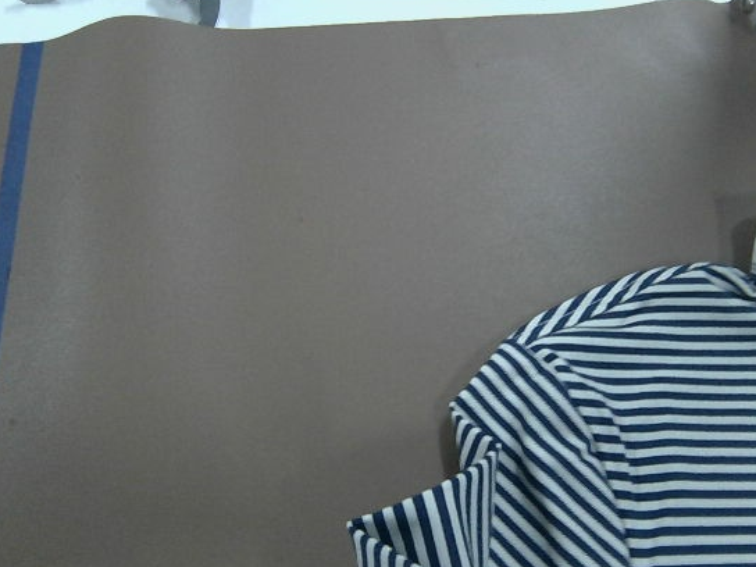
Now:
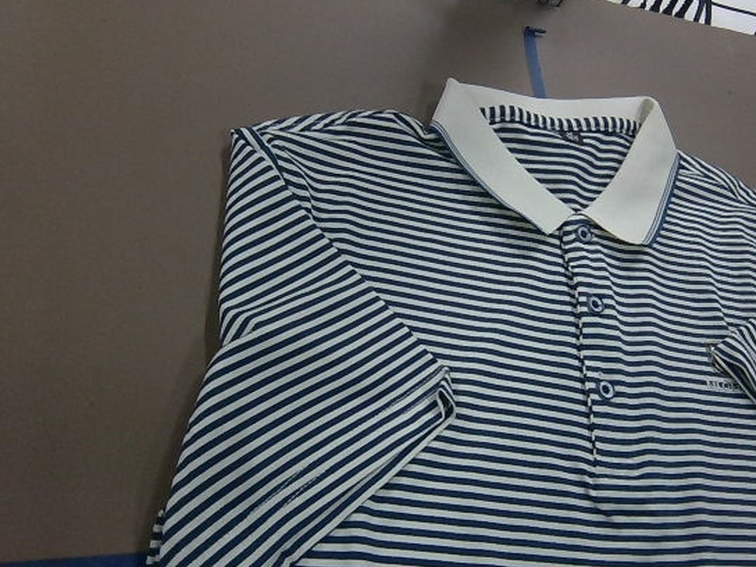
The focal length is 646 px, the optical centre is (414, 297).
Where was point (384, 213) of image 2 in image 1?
[720, 429]
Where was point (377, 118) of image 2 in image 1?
[681, 282]
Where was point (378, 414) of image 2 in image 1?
out of view
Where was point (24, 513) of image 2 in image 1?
out of view
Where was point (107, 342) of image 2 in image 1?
out of view
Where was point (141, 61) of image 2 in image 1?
[353, 269]
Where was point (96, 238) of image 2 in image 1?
[352, 564]
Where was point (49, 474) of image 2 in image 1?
out of view
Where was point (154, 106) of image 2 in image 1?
[383, 332]
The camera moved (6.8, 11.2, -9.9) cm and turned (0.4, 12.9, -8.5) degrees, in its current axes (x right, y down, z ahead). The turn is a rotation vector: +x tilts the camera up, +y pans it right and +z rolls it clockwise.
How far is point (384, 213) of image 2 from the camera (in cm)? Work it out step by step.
In image 1: (720, 429)
Lens distortion: small
Corrected for the turn = (720, 429) rotated by (-0.4, -12.9, 8.5) degrees = (536, 455)
Disparity in y = 455 - 213 = 242 px
Pixels from centre = 455 - 297 = 158 px
Depth = (focal length * move down - pixels from centre * move ahead) / disparity = (646 * 11.2 - 158 * (-9.9)) / 242 = (7235.2 - (-1564.2)) / 242 = 8799.4 / 242 = 36.4 cm
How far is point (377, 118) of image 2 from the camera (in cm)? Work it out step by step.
In image 1: (681, 282)
Lens distortion: small
Corrected for the turn = (681, 282) rotated by (-0.4, -12.9, 8.5) degrees = (522, 314)
Disparity in y = 314 - 118 = 196 px
Pixels from centre = 314 - 297 = 17 px
Depth = (focal length * move down - pixels from centre * move ahead) / disparity = (646 * 11.2 - 17 * (-9.9)) / 196 = (7235.2 - (-168.3)) / 196 = 7403.5 / 196 = 37.8 cm
